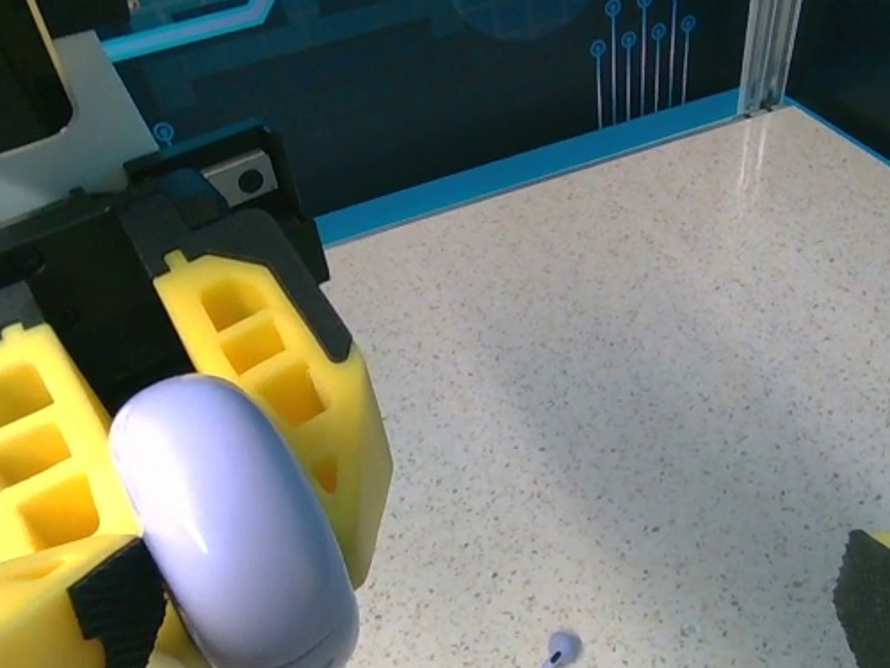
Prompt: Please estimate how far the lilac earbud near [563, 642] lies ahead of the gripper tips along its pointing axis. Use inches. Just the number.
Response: 7.8

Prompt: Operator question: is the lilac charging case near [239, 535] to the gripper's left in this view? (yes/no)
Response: Yes.

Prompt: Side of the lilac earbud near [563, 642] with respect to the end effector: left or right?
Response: right

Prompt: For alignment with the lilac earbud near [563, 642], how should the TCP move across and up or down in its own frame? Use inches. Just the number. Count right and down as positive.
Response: (1.6, 10.5)

